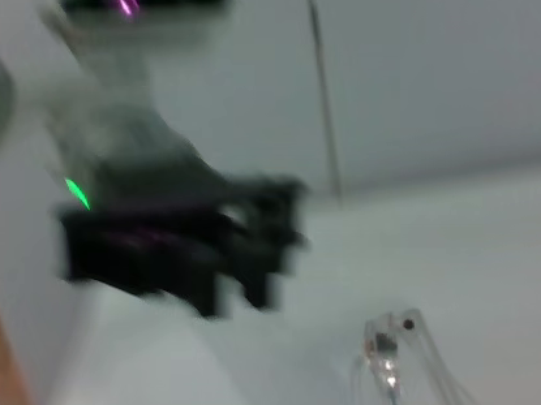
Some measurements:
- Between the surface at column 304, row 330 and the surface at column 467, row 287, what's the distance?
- 128 mm
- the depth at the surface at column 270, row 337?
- 578 mm
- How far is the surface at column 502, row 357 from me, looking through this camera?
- 524 mm
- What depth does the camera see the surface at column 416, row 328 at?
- 563 mm
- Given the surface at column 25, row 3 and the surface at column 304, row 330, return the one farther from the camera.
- the surface at column 25, row 3
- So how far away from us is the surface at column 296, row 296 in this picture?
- 621 mm
